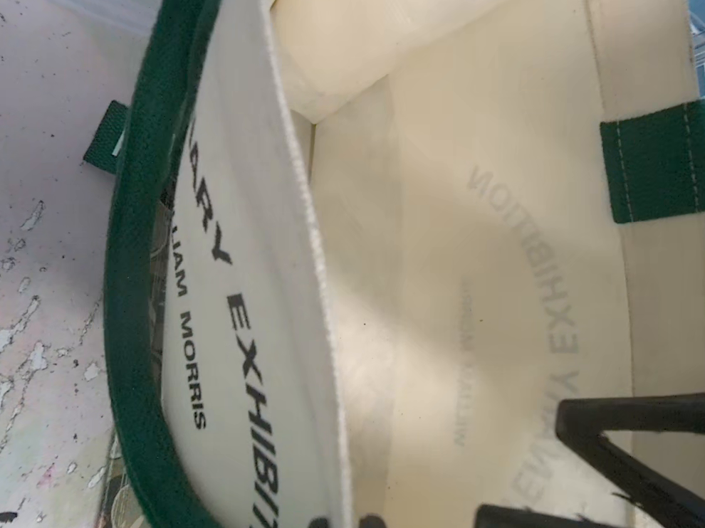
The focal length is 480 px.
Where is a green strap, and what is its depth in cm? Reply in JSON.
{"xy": [663, 149], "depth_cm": 18.0}
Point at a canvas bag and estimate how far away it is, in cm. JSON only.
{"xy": [444, 259], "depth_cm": 24.7}
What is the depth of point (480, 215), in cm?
23.5
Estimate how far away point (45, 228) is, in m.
0.24
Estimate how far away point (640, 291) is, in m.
0.20
